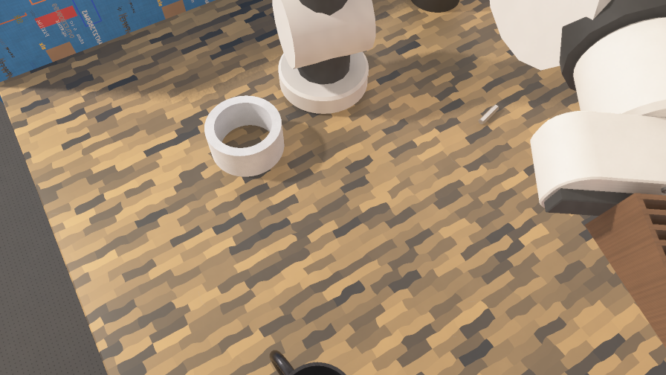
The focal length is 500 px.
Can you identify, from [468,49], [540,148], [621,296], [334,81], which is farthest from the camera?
[468,49]

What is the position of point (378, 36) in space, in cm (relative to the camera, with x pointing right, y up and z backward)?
(7.5, 24.5, -82.0)

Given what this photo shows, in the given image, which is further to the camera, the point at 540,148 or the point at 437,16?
the point at 437,16

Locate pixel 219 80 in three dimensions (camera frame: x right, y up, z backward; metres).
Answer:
(-0.173, 0.163, -0.767)

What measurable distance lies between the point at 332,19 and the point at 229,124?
0.670 ft

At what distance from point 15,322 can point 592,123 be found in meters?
1.546

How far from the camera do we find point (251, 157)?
64.1 centimetres

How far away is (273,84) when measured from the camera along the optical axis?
0.763 metres

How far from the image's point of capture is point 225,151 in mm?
638

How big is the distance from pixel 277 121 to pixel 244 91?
12.4cm

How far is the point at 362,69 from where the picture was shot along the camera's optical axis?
2.405 feet

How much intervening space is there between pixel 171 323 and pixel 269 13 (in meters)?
0.531

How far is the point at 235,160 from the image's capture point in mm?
643

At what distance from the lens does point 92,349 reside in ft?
4.346

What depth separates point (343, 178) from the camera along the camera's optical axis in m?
0.675

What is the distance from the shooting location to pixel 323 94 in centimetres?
70.7

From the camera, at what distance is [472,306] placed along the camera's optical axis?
58.4 centimetres

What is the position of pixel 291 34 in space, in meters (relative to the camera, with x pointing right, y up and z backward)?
(-0.052, 0.188, -0.619)

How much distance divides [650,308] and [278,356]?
1.057 feet

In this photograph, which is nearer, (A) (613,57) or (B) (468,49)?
(A) (613,57)

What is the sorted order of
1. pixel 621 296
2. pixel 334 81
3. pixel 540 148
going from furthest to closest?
pixel 334 81 > pixel 621 296 > pixel 540 148

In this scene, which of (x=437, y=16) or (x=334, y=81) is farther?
(x=437, y=16)

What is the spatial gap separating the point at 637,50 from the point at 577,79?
36 mm
